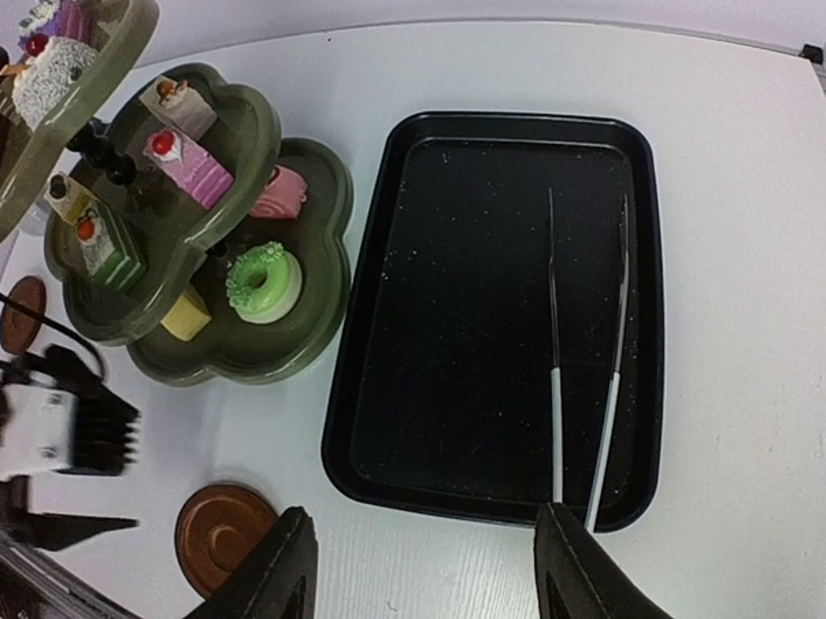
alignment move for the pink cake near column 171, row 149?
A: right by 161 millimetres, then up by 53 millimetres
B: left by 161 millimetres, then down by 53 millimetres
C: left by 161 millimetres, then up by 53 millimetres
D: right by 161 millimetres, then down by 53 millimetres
C
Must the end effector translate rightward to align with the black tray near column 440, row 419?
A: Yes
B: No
A
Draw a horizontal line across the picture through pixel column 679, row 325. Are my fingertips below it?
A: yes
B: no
A
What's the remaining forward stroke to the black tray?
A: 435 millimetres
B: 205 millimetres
B
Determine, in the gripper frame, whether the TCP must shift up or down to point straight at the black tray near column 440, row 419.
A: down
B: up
A
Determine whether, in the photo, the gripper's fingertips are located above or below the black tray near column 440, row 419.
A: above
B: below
B
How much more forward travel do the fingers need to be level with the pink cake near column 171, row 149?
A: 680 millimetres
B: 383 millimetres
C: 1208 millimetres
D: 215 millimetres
D
